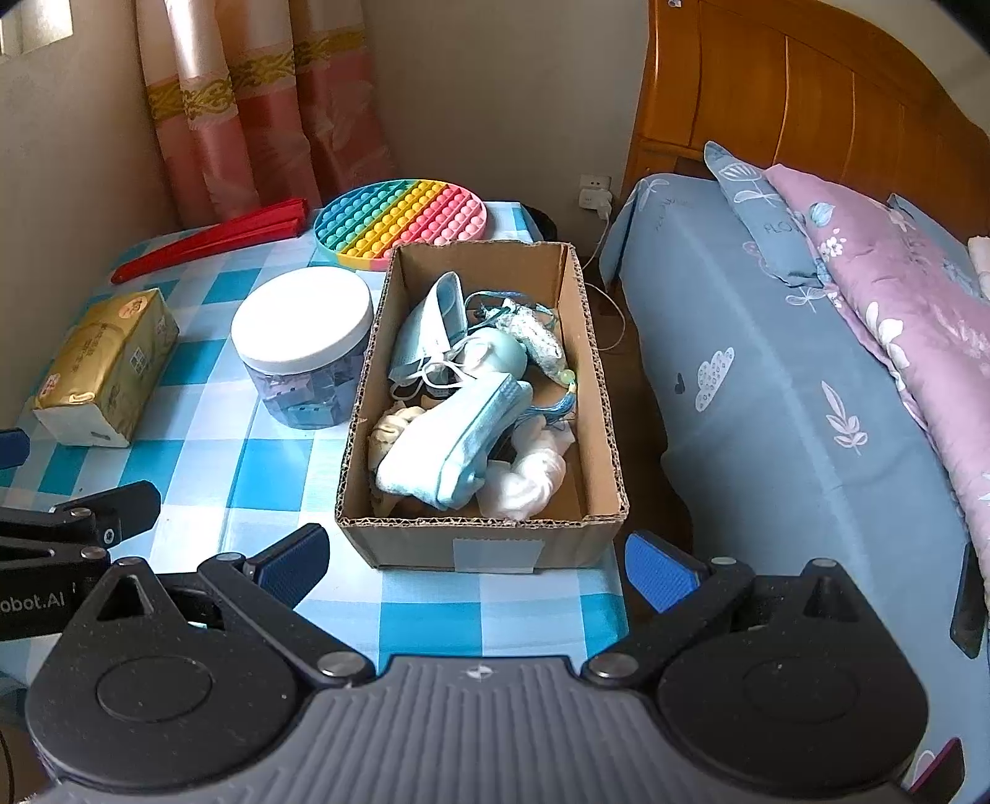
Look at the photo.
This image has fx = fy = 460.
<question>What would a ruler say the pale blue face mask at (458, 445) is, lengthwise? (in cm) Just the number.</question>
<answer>7.7</answer>
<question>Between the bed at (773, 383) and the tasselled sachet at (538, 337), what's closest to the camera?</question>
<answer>tasselled sachet</answer>
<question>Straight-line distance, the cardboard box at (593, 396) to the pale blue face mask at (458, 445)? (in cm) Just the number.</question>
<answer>8.7</answer>
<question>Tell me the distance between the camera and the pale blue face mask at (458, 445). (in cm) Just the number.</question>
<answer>21.6</answer>
